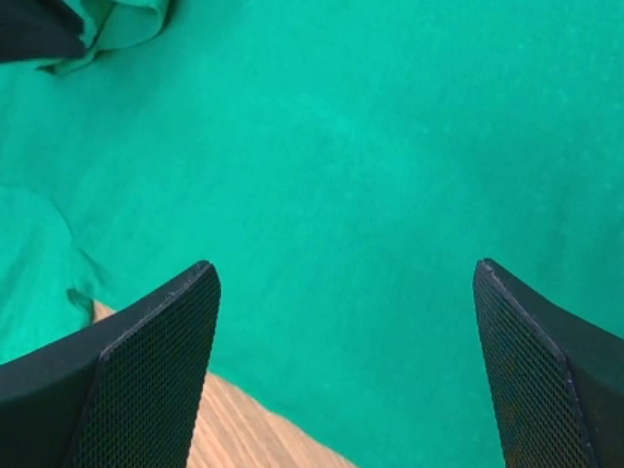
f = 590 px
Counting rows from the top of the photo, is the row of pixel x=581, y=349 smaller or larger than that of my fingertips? larger
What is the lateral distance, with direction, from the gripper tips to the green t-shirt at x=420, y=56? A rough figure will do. 3 cm to the right
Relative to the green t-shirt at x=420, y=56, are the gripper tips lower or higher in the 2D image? lower
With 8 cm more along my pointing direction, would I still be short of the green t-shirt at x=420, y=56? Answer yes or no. yes
